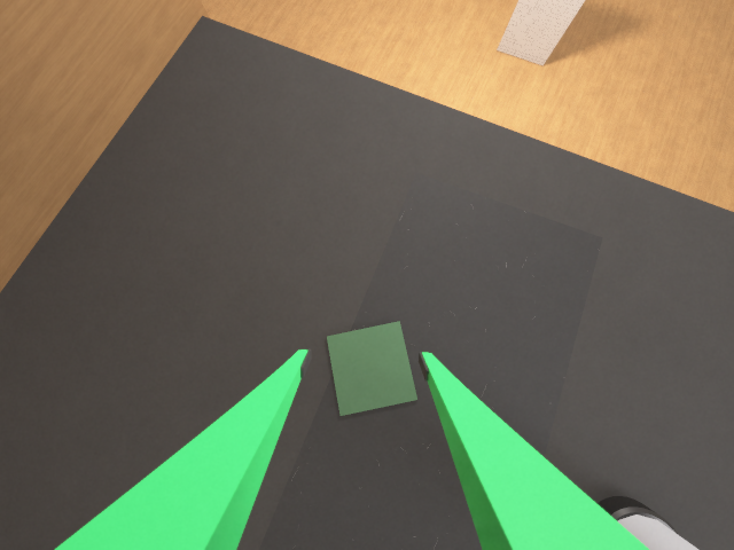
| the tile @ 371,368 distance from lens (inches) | 13 |
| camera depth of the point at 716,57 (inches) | 44 |
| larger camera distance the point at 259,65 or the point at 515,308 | point at 259,65 |
